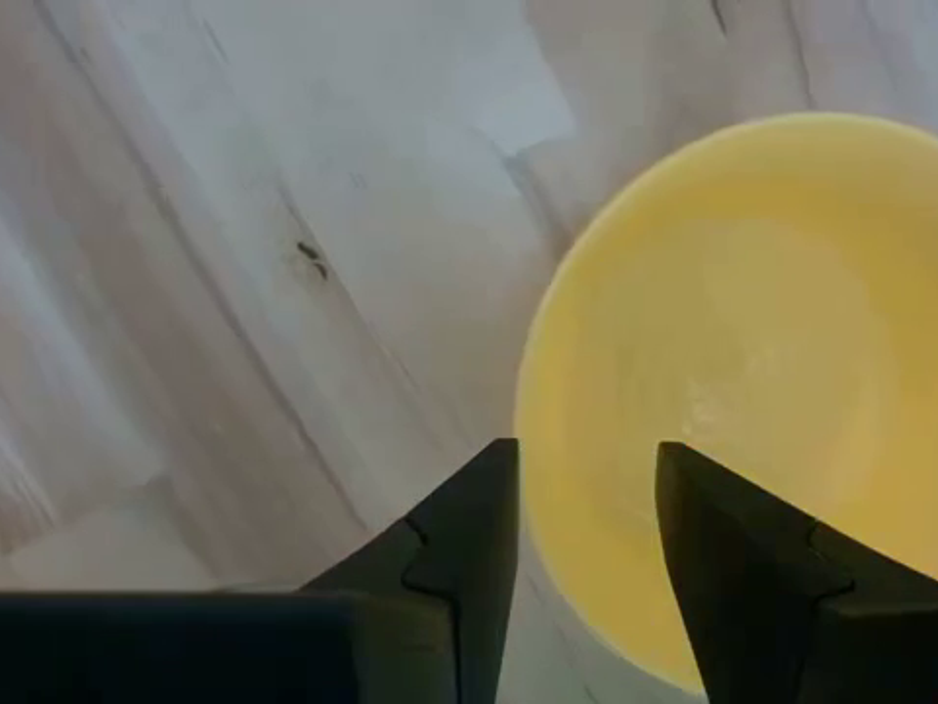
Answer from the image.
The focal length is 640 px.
Question: What forward advance puts the fingertips level with the yellow bowl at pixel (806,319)?
Answer: approx. 2.8 inches

Question: The gripper must shift which way to line up with the yellow bowl, left or right?
Answer: right

